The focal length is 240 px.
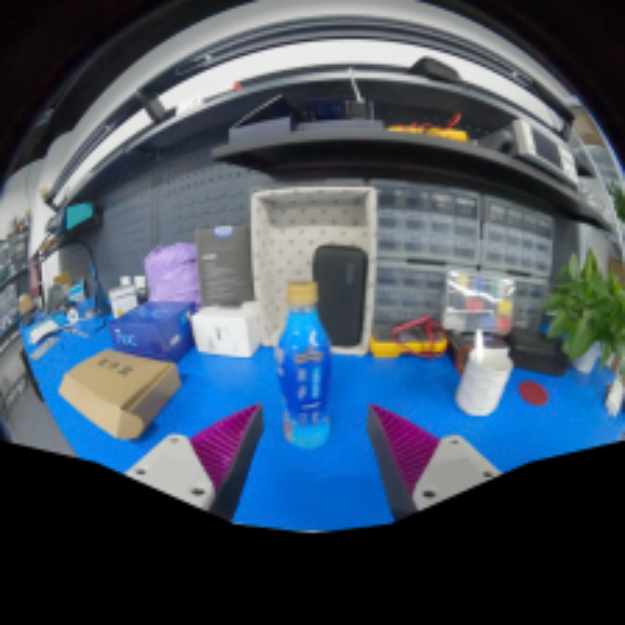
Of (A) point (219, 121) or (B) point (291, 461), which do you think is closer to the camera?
(B) point (291, 461)

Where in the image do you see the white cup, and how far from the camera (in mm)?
(484, 378), 284 mm

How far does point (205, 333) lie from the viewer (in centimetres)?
52.9

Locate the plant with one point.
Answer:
(590,308)

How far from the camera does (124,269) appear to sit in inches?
38.50

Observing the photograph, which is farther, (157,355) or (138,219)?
(138,219)

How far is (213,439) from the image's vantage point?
97 mm

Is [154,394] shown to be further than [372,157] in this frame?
No

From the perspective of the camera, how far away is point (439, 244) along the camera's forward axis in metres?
0.493

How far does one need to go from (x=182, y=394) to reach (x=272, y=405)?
0.590 feet

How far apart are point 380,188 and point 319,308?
30.0cm

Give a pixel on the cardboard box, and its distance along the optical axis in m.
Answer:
(118, 392), 0.272 m

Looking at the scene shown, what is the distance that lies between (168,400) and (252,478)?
23.7 cm

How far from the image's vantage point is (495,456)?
22.0 cm

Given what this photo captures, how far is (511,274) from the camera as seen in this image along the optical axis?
465mm

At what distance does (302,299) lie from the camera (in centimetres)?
24.3

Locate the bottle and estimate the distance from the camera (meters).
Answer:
(305, 378), 0.251 meters

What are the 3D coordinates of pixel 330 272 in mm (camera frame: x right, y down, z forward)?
(32, -77, 474)

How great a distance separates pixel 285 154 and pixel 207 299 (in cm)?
40.3

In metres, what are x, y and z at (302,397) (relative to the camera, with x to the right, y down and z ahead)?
(-0.013, 0.096, 0.260)

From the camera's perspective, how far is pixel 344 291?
18.96 inches
